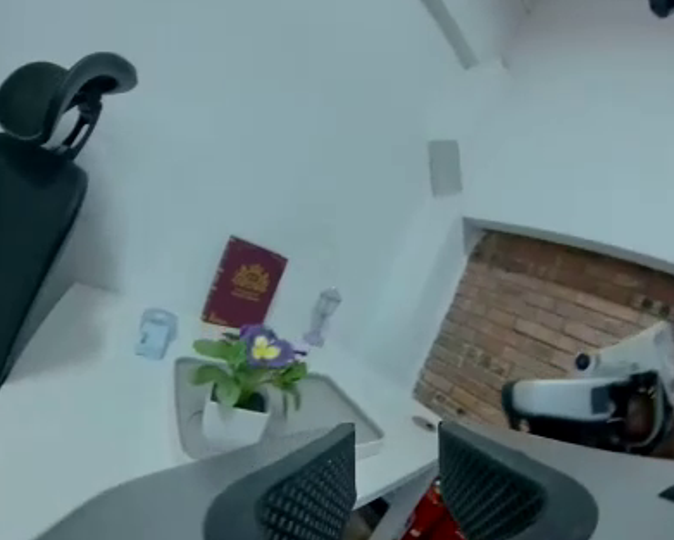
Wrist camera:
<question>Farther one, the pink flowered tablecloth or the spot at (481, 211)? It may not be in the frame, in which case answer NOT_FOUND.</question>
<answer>NOT_FOUND</answer>
<question>Need the camera-distance difference: the spot at (457, 159) minus the flower at (245, 368). (Unit: cm)
It may not be in the frame, in which case answer NOT_FOUND.</question>
<answer>64.0</answer>
<question>Say the depth of the spot at (578, 513). (Unit: cm)</question>
<answer>2.8</answer>
<question>What's the depth to the spot at (471, 214)? (Unit: cm)</question>
<answer>93.4</answer>
